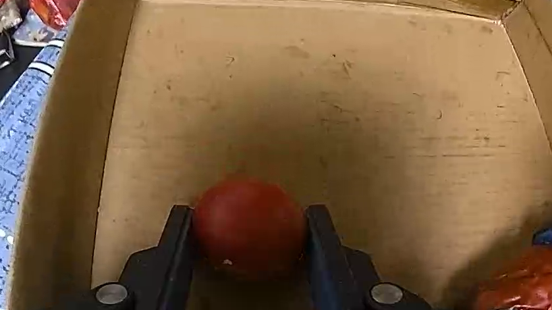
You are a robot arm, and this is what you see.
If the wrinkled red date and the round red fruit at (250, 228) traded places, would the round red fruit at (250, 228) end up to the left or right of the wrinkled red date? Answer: right
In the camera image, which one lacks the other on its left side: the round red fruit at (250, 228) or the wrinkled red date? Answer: the round red fruit
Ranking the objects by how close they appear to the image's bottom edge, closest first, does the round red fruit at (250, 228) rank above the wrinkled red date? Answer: no
